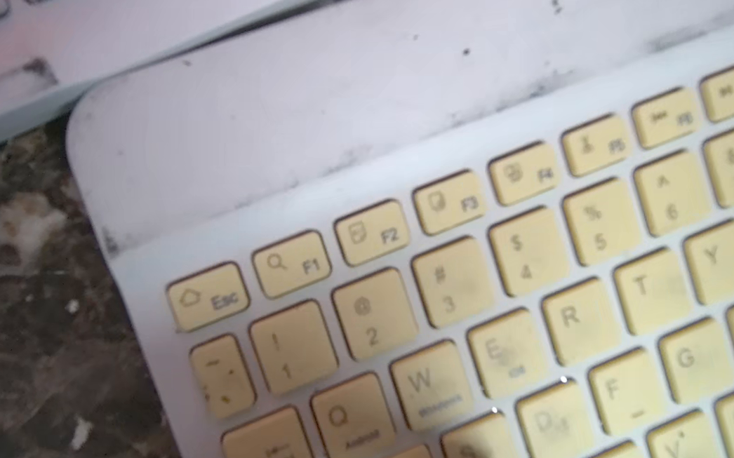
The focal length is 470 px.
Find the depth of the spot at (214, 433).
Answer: 0.087 metres
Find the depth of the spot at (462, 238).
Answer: 0.093 metres
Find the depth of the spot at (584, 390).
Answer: 0.097 metres
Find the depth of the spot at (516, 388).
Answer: 0.095 metres
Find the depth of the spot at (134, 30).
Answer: 0.087 metres
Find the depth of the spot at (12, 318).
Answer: 0.088 metres
